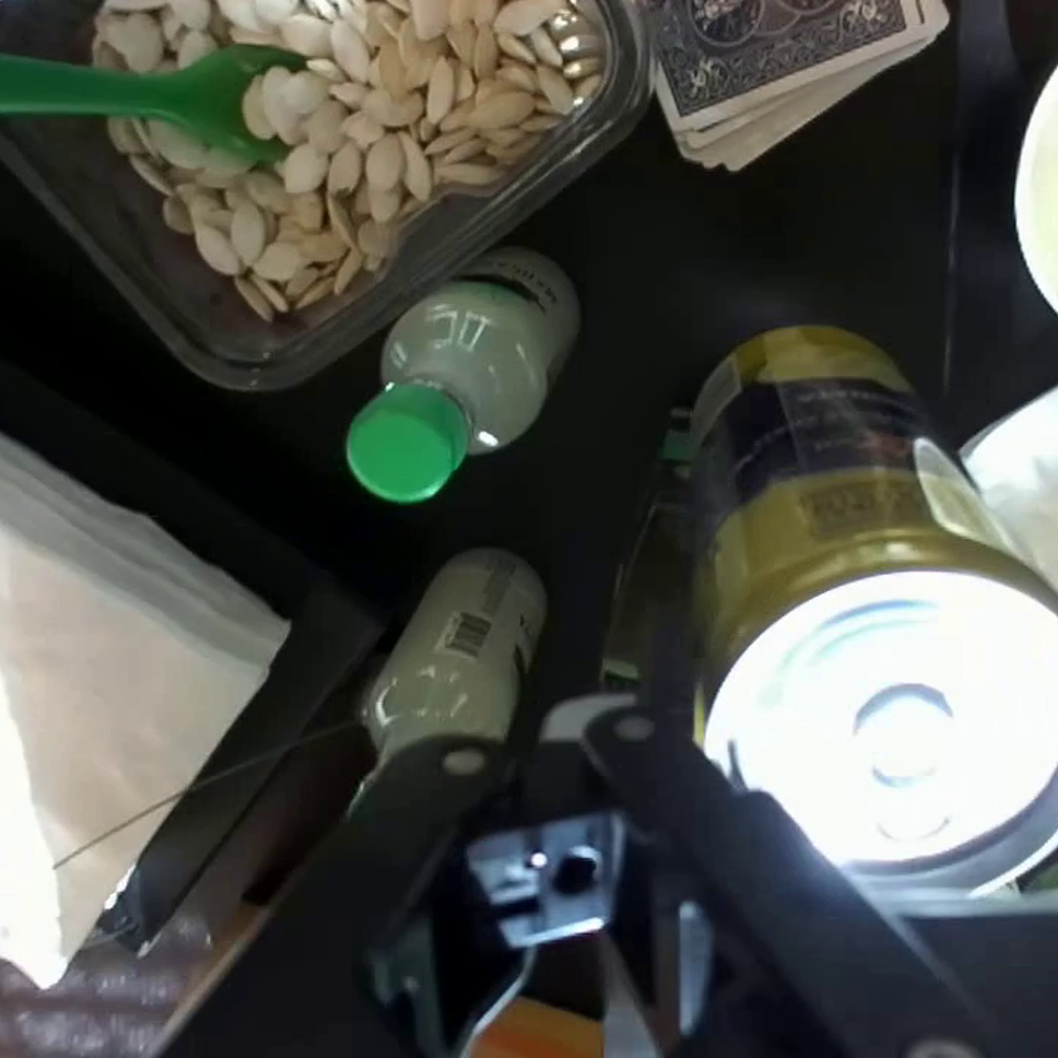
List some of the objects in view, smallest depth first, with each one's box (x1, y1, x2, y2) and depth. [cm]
white bottle: [347, 248, 579, 503]; 29.1 cm
pumpkin seed: [229, 203, 269, 266]; 35.8 cm
pumpkin seed: [194, 220, 242, 276]; 35.9 cm
pumpkin seed: [251, 240, 304, 282]; 36.0 cm
white bottle: [361, 550, 547, 758]; 36.4 cm

